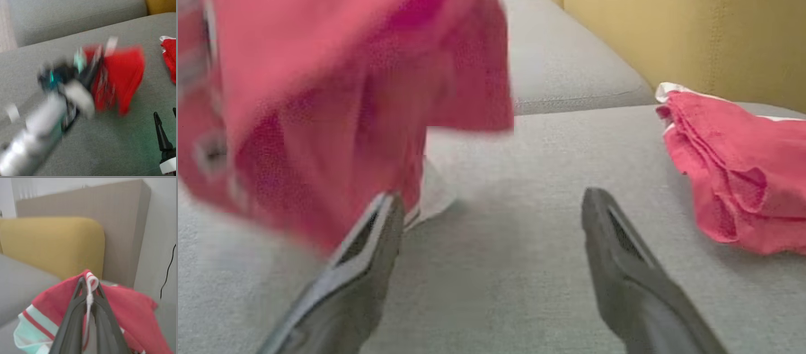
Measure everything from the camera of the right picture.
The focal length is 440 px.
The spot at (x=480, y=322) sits 229 millimetres from the camera.
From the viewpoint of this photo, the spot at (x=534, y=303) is 237 millimetres away.
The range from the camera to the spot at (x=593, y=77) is 676 millimetres.
